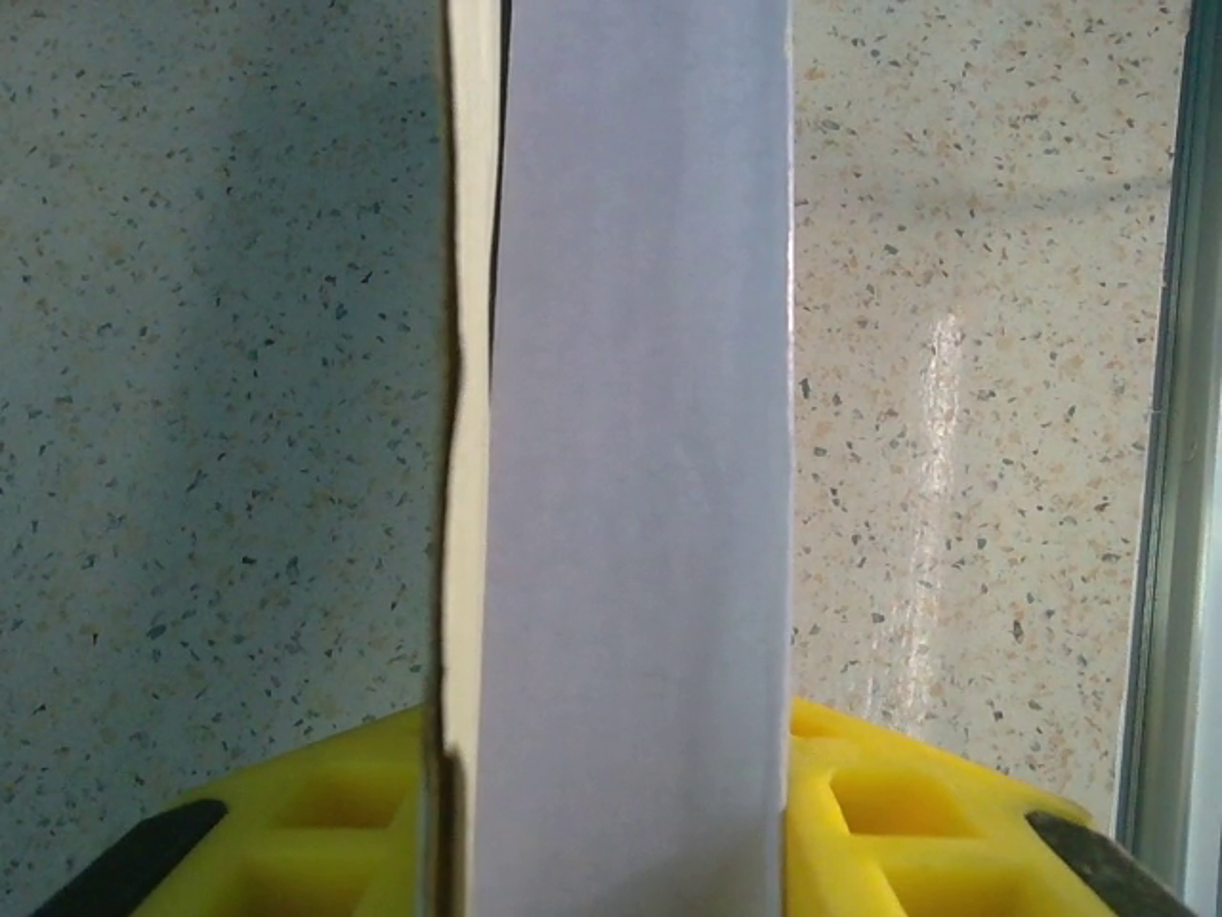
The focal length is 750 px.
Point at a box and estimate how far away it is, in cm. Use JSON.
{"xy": [640, 478], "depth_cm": 6.4}
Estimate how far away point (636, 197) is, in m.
0.067
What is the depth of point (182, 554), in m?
0.196
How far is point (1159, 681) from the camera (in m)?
0.196
